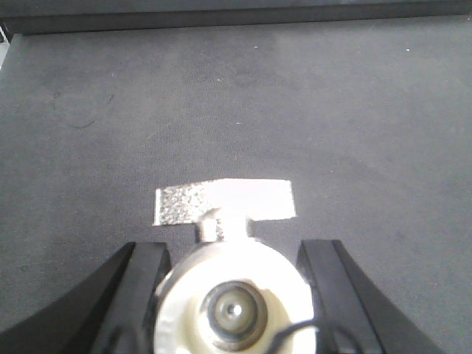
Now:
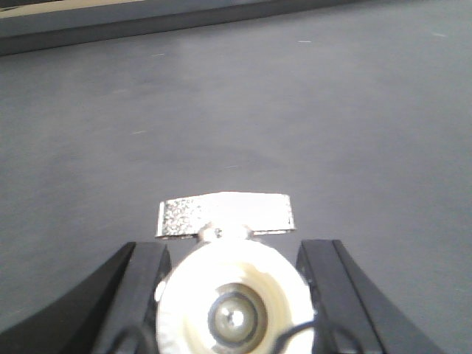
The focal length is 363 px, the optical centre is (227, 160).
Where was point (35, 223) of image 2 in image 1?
[143, 197]
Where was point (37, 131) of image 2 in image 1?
[143, 109]
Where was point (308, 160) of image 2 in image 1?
[413, 175]
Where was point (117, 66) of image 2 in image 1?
[218, 54]
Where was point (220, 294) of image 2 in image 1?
moved
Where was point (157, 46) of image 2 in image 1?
[256, 39]
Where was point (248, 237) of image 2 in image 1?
moved
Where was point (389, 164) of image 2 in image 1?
out of view
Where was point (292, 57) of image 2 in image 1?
[395, 64]
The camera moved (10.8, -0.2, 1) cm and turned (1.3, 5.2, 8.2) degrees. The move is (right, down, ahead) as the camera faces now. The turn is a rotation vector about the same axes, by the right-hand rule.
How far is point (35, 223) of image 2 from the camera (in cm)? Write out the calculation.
Same point in image 1: (143, 197)
Lens distortion: small
Corrected for the turn = (143, 197) rotated by (-1.3, -5.2, -8.2) degrees = (114, 221)
Disparity in x = 114 - 35 = 79 px
Pixels from centre = 114 - 227 = -113 px
Depth = (focal length · move right - pixels from centre · move ahead) / disparity = (363 · 10.8 - (-113) · 1) / 79 = (3920.4 - (-113)) / 79 = 4033.4 / 79 = 51.1 cm
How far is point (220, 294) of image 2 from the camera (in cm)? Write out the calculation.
Same point in image 1: it moved, so can't triangulate
Depth ≈ 10.9 cm
